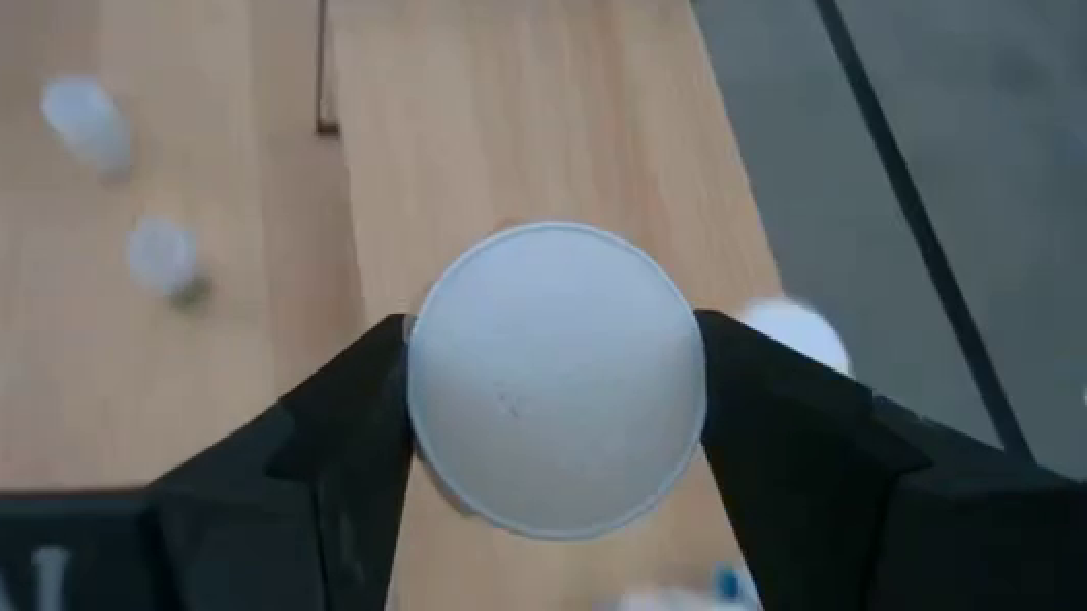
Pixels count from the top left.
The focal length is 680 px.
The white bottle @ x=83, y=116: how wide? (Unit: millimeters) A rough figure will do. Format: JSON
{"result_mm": 34}

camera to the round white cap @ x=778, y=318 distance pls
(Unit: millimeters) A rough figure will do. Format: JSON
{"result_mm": 230}

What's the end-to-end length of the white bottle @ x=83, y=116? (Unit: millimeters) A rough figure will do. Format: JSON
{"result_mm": 70}

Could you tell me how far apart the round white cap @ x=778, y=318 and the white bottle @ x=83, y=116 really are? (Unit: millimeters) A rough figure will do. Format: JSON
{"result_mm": 351}

